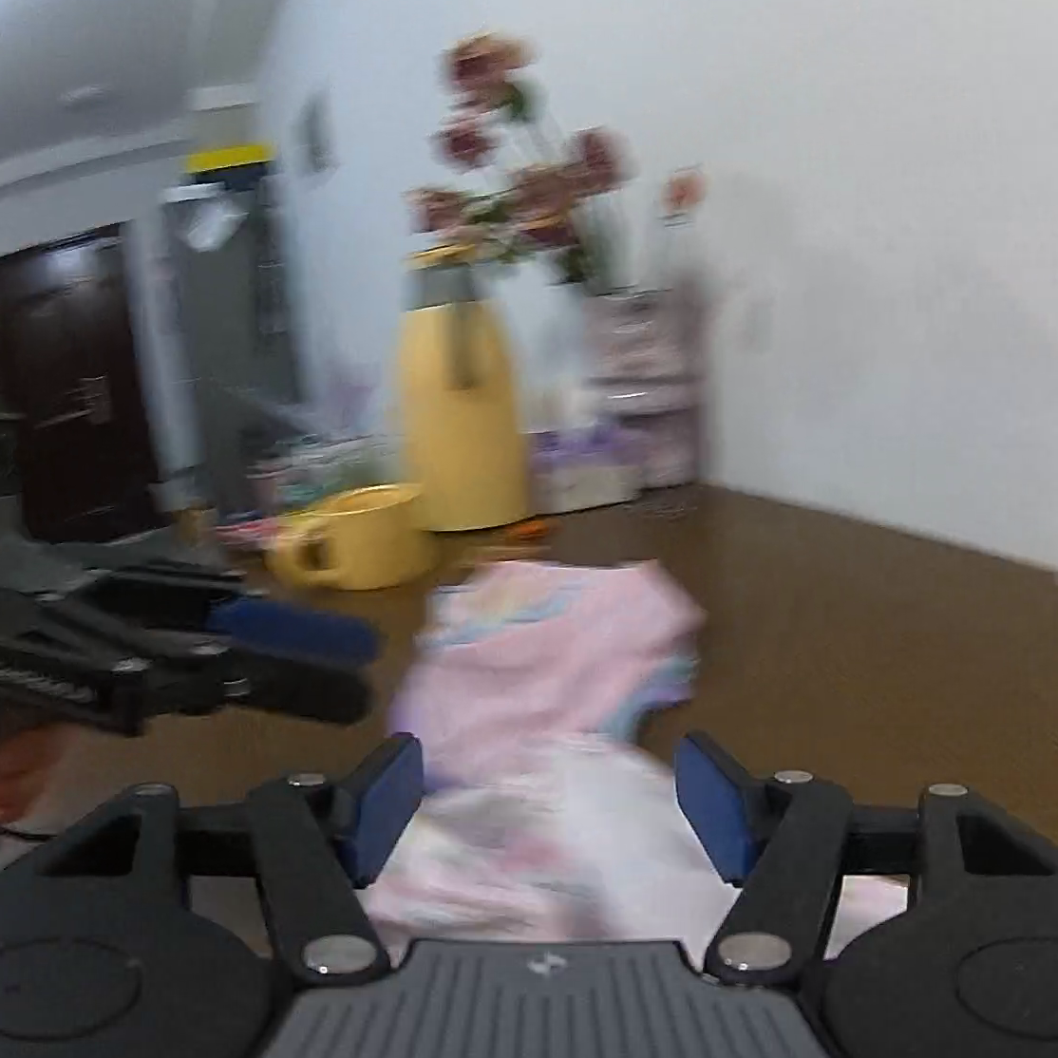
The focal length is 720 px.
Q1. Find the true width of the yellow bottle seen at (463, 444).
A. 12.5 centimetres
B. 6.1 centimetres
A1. A

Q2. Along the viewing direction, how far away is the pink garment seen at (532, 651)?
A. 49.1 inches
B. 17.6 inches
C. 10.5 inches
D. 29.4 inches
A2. B

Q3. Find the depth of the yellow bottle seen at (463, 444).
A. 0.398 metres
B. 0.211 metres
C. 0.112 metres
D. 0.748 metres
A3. D

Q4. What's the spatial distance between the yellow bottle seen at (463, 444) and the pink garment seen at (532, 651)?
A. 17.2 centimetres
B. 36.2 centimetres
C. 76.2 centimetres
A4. B

